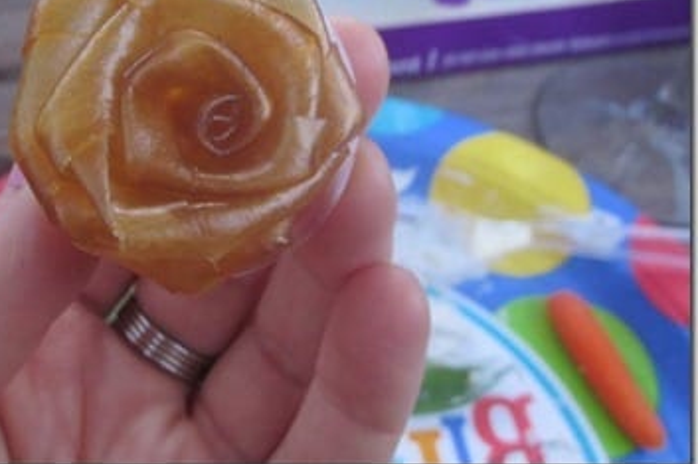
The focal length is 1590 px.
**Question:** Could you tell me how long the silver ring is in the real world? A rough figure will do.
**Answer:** 0.02 m

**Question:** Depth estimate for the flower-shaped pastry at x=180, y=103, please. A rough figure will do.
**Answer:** 0.20 m

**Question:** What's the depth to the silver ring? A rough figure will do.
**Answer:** 0.28 m

